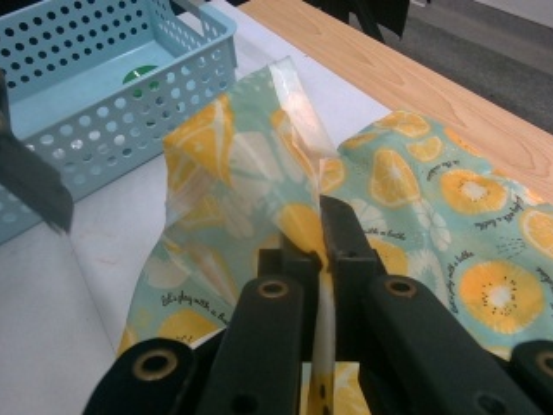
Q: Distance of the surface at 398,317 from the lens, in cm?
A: About 6.3 cm.
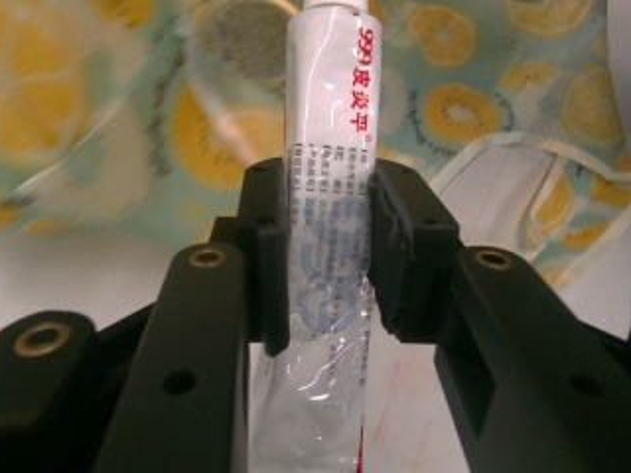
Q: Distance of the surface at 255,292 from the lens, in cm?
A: About 8.2 cm.
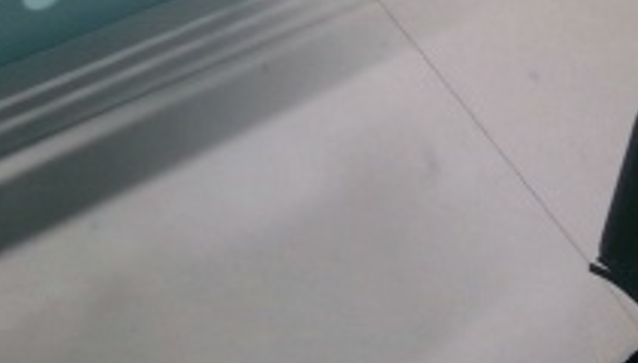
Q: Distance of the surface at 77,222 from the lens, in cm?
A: About 13.5 cm.
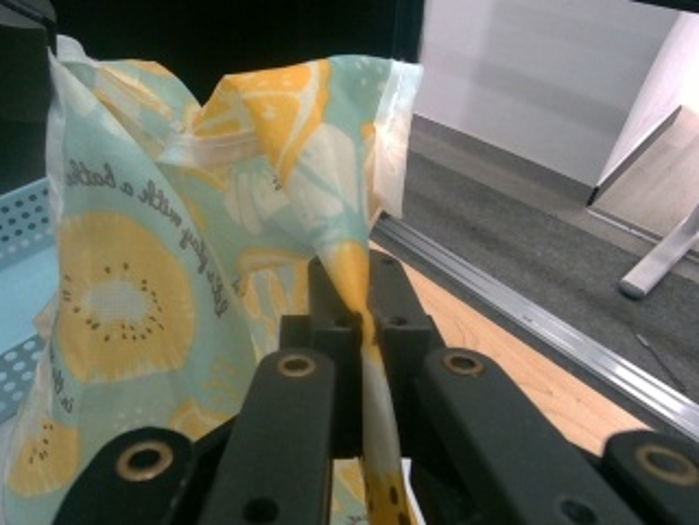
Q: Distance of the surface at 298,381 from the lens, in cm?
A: About 6.6 cm.
